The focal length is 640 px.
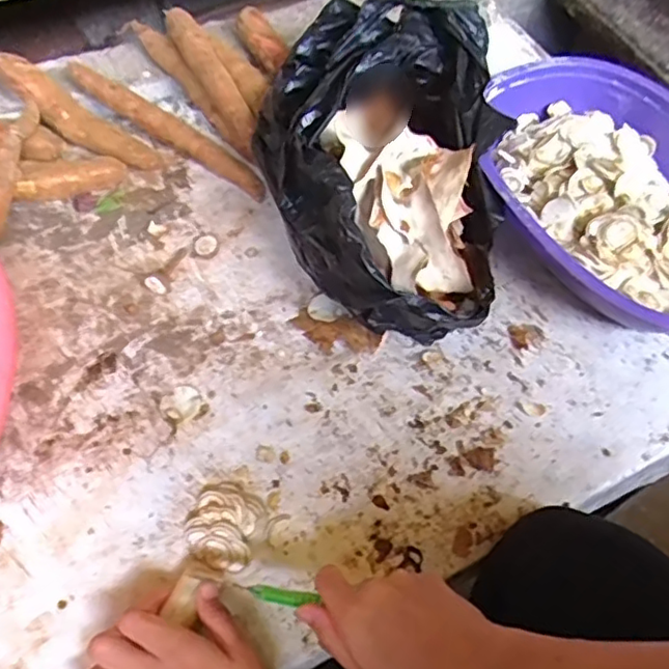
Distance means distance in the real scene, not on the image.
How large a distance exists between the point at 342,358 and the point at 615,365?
223 mm

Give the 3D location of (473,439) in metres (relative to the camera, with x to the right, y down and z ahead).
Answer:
(0.106, 0.080, 0.491)

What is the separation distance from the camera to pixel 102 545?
0.443 m

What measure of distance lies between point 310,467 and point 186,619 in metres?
0.132

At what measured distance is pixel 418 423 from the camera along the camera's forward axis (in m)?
0.496

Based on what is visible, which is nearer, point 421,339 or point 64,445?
point 64,445

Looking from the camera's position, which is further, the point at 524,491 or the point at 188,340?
the point at 188,340

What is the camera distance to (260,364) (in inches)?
20.53

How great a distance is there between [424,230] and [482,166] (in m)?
0.092

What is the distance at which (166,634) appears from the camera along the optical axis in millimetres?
379

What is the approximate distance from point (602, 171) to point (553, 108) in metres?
0.111

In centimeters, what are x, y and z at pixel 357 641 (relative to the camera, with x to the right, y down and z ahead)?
(1.3, 16.9, 35.8)

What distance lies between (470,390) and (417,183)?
6.71 inches

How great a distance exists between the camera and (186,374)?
512 millimetres

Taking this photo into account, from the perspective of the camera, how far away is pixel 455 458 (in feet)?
1.572

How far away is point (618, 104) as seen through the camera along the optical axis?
0.620 metres

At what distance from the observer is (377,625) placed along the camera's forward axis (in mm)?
357

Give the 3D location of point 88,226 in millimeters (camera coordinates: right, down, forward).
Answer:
(-226, -99, 591)

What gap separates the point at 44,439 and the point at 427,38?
469mm

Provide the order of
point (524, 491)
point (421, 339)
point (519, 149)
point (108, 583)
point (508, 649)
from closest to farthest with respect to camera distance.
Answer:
1. point (508, 649)
2. point (108, 583)
3. point (524, 491)
4. point (421, 339)
5. point (519, 149)

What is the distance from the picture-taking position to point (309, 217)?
49.8 cm

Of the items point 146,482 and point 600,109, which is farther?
point 600,109

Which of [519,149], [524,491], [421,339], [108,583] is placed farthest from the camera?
[519,149]
